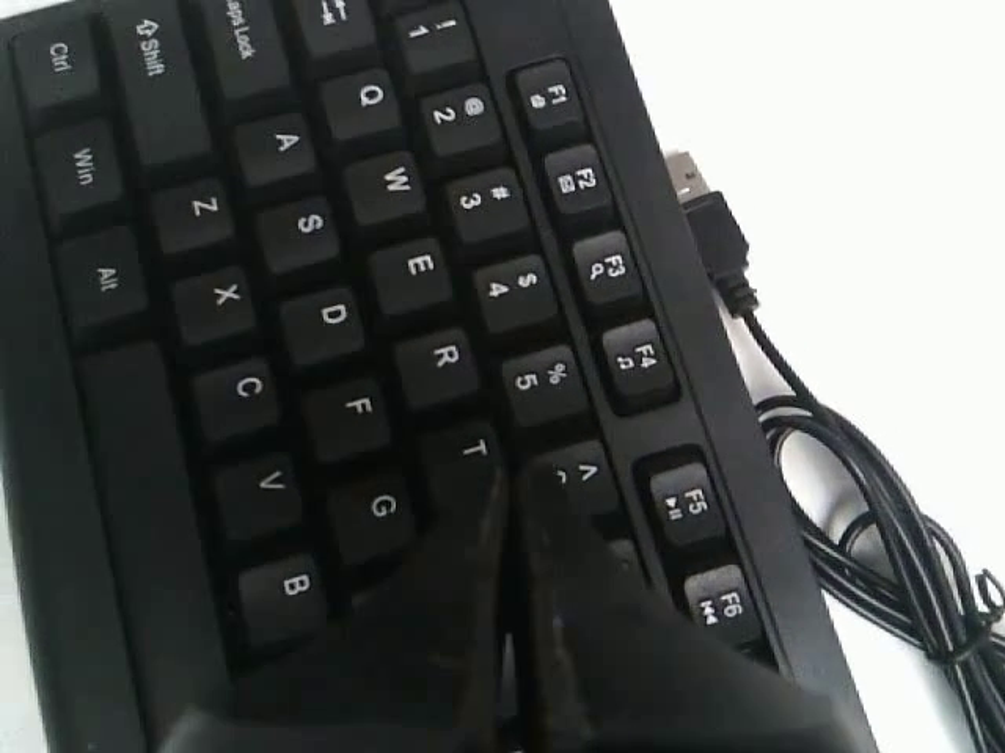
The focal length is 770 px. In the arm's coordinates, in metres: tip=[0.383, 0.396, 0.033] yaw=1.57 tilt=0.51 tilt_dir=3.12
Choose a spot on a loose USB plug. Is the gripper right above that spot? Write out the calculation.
Loose USB plug: pixel (707, 206)
Where the gripper would land: (504, 545)
Gap right in the picture ~ 0.045 m
Gap up in the picture ~ 0.073 m
Picture right, in the arm's axes = (cos(yaw), sin(yaw)) = (cos(1.57), sin(1.57)) = (0.001, 1.000)
Picture up, in the arm's axes = (-sin(yaw), cos(yaw)) = (-1.000, 0.001)
Move = gap right * picture right + gap up * picture up = 0.045 * (0.001, 1.000) + 0.073 * (-1.000, 0.001) = (-0.073, 0.045) m
Target = tip + move = (0.383, 0.396) + (-0.073, 0.045) = (0.310, 0.441) m
Distance to move = sqrt((-0.073)**2 + 0.045**2) = 0.086 m
Lined up (within 0.02 m)? 0.086 >= 0.02, so no
